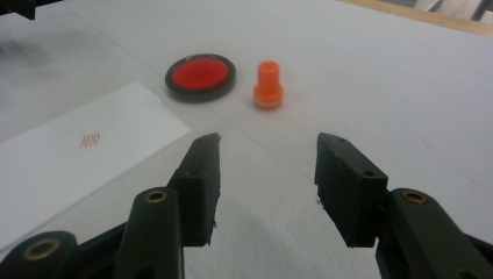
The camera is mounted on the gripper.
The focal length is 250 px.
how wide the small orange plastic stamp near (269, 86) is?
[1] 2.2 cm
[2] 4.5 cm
[1] 2.2 cm

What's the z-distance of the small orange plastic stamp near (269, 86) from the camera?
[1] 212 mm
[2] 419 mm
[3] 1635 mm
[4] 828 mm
[1] 212 mm

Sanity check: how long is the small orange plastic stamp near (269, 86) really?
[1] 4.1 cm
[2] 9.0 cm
[1] 4.1 cm

